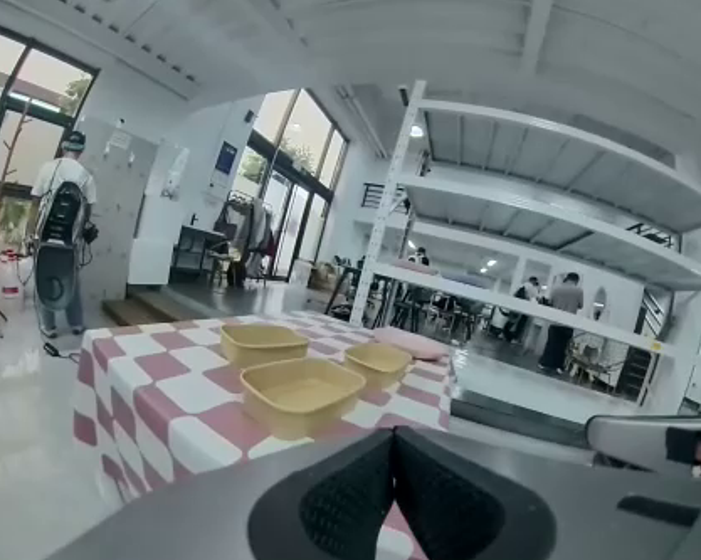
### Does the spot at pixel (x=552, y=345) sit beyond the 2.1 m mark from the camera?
Yes.

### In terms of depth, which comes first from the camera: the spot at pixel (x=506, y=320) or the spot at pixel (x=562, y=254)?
spot at pixel (x=562, y=254)

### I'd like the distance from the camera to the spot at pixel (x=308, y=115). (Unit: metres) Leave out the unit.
5.01

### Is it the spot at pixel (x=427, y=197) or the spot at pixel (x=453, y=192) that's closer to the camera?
spot at pixel (x=453, y=192)

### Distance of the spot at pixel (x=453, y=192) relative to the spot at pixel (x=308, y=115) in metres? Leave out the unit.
5.25

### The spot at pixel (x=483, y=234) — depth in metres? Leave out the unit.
1.48

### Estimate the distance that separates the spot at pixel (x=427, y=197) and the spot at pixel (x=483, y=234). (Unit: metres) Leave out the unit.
0.52

